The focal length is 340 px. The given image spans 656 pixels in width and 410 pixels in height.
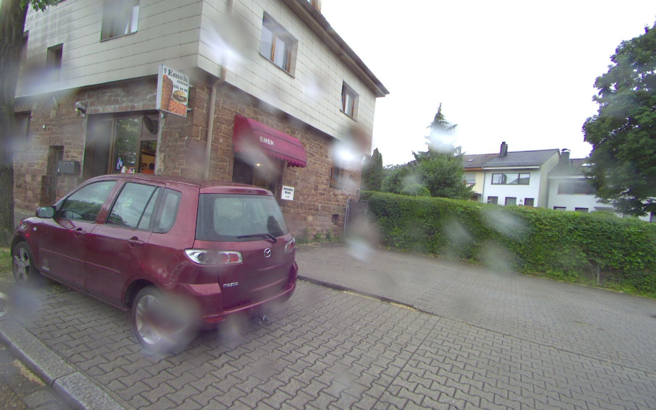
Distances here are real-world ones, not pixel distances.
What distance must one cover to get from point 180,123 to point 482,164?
4060 cm

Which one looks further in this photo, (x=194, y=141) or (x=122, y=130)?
(x=122, y=130)

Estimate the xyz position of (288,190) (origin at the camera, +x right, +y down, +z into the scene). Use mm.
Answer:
(-1294, -731, 10714)

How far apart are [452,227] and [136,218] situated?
10.6 metres

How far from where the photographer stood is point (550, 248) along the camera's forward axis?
1059 centimetres

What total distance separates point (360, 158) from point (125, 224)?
12.5 metres

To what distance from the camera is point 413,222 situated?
12.6 m

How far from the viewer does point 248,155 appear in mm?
9289

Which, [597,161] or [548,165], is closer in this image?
[597,161]

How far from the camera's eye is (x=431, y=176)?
59.7ft

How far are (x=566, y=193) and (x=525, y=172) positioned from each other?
203 inches

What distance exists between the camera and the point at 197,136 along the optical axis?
297 inches

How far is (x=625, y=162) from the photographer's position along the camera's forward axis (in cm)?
2251

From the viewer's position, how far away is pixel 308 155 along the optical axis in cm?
1158

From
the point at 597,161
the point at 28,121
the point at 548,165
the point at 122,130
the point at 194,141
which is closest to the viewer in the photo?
the point at 194,141

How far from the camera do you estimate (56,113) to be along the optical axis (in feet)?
34.3

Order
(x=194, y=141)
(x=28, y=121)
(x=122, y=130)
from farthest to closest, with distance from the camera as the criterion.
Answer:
(x=28, y=121), (x=122, y=130), (x=194, y=141)

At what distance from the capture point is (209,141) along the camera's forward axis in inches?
303

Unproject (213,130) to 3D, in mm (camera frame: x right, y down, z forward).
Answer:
(-2715, -1888, 7897)

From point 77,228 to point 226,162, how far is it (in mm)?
5040

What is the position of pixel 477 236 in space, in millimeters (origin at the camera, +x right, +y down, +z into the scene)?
(5080, 754, 11546)

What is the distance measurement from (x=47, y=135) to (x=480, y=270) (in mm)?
14240

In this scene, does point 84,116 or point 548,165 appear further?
point 548,165
